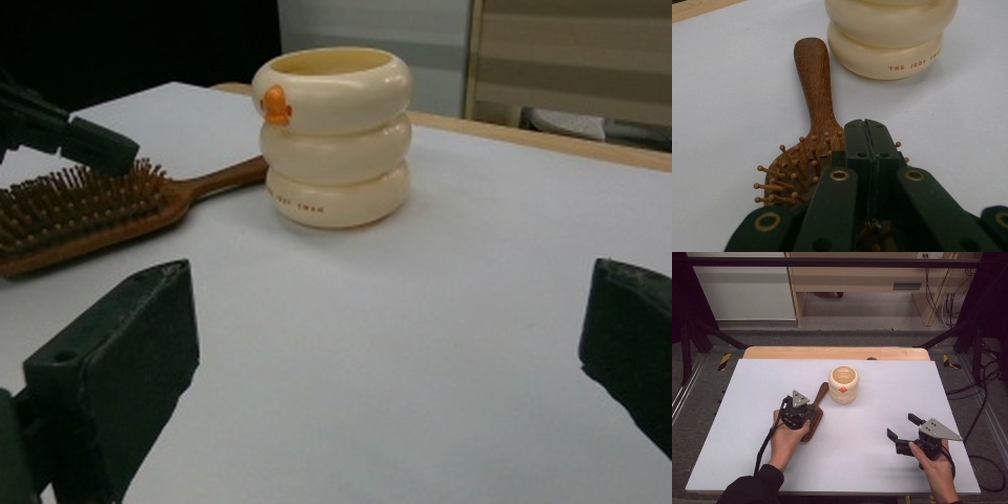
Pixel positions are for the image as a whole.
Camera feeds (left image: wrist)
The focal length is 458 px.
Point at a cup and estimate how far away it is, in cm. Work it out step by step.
Location: (332, 135)
Opposite edges: (261, 137), (410, 137)
Apparent span = 410 − 261 = 149 px
Physical span ≈ 9.5 cm
Distance = focal length × physical span ÷ apparent span = 458 × 9.5 ÷ 149 = 29.2 cm
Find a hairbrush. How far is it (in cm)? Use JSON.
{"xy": [85, 215], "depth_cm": 29.1}
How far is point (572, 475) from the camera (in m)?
0.162
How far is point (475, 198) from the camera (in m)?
0.334
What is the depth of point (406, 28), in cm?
147.6
